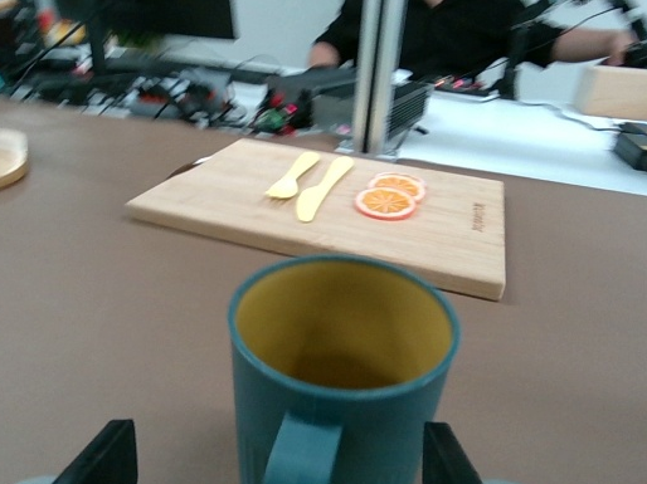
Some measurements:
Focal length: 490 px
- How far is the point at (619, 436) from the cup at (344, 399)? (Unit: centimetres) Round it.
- 20 centimeters
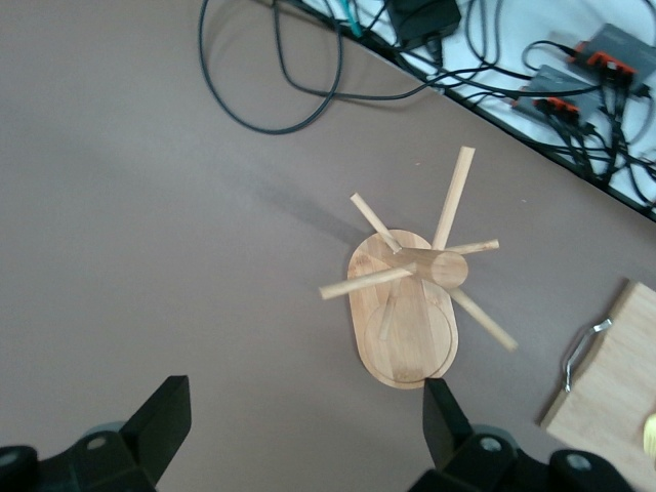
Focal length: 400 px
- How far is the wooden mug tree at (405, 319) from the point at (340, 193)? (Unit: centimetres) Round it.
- 19 centimeters
